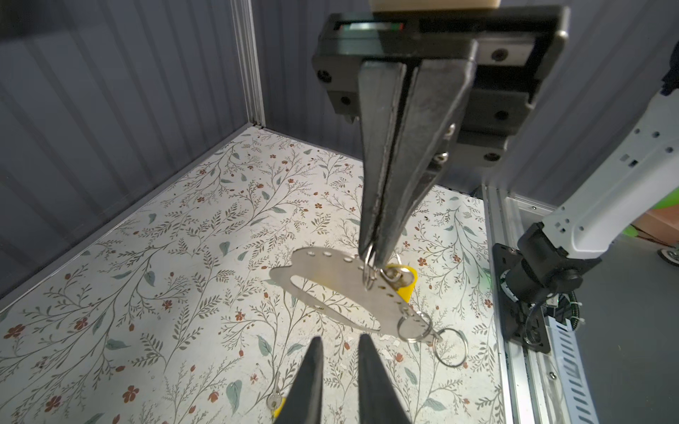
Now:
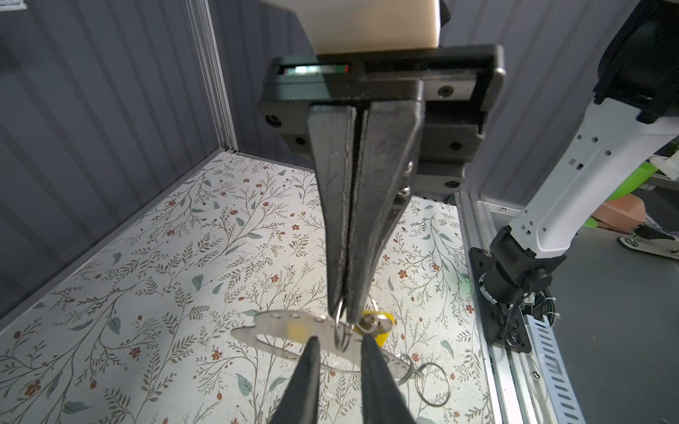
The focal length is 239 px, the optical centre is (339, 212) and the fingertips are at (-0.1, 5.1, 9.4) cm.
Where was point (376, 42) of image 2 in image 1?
[434, 1]
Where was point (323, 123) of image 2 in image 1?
[373, 78]
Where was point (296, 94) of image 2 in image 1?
[350, 49]
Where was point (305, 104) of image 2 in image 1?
[357, 60]
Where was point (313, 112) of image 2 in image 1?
[364, 68]
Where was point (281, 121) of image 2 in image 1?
[331, 77]
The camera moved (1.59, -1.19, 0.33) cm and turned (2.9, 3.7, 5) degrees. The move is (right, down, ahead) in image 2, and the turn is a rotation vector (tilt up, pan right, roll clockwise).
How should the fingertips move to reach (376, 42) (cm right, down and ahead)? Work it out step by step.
Match in image 1: (434, 1)
Lens distortion: small
Corrected for the turn = (434, 1) rotated by (-2.9, -3.7, -5) degrees = (396, 19)
Shift in y = 19 - 42 = -23 px
Pixels from centre = 19 - 212 = -193 px
Depth = (focal length * move down - pixels from centre * move ahead) / shift = (239 * (-1.19) - (-193) * 0.33) / (-23) = (-284.41 - (-63.69)) / (-23) = -220.72 / (-23) = 9.6 cm
Right of the camera: about 1.5 cm
Down from the camera: about -6.4 cm
From the fingertips = (right, down, depth) - fingertips = (1.5, -6.4, 9.6) - (-0.1, 5.1, 9.4) = (1.6, -11.5, 0.2) cm
Would closing now pinch that exact spot? no
